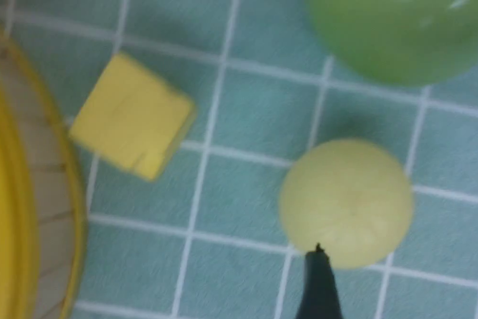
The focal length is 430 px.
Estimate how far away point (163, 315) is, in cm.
20.7
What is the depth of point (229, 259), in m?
0.207
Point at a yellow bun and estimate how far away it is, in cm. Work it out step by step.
Location: (346, 195)
Edge pixels: (288, 172), (406, 232)
Apparent span = sqrt((406 - 288)**2 + (232 - 172)**2) = 132 px
Real span ~ 5.2 cm
Distance from the camera = focal length * real span / apparent span = 430 * 5.2 / 132 = 16.9 cm
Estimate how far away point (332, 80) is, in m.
0.206
